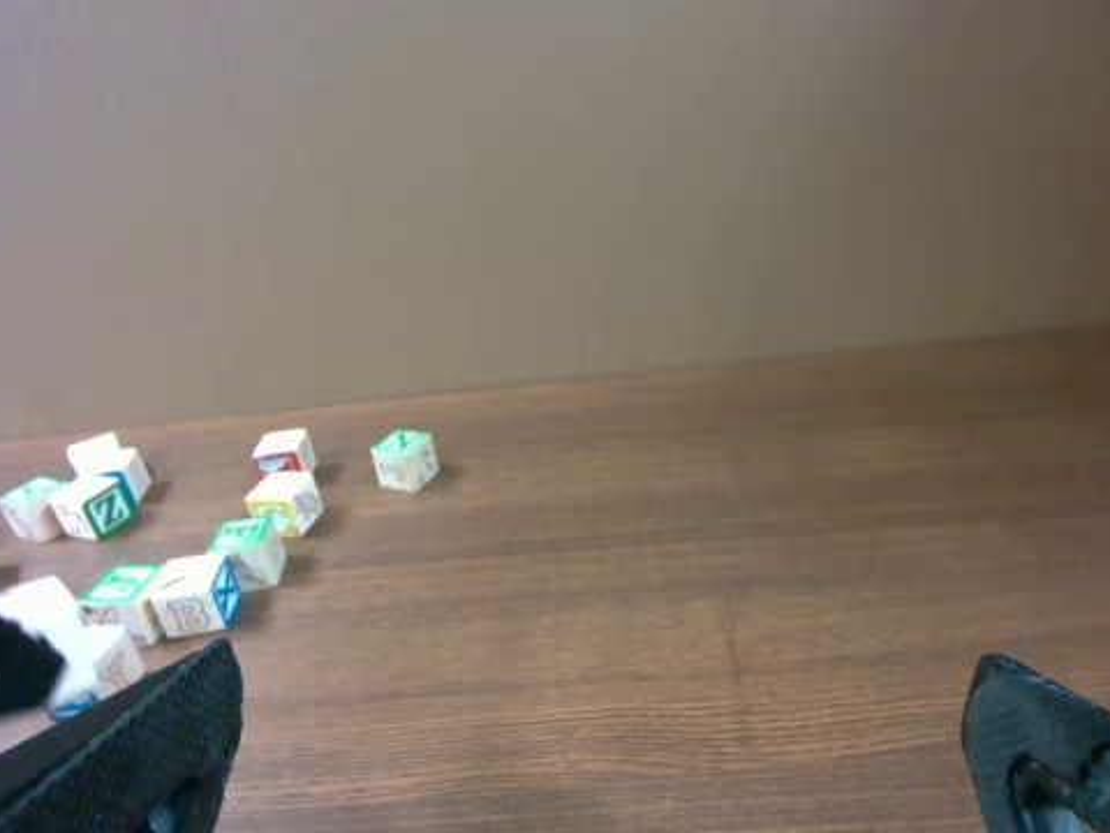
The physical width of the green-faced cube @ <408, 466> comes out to 40 millimetres.
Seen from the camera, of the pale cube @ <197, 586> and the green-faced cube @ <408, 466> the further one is the green-faced cube.
